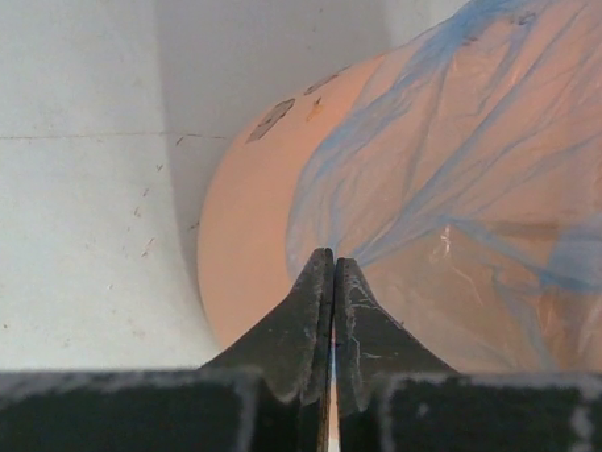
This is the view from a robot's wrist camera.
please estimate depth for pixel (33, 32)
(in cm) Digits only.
27.2
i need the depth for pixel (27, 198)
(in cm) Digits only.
27.1
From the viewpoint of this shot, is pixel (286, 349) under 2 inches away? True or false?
False.
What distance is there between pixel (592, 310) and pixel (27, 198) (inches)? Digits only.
9.6
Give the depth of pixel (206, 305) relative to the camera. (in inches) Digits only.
12.2
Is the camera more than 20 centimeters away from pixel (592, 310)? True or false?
False.
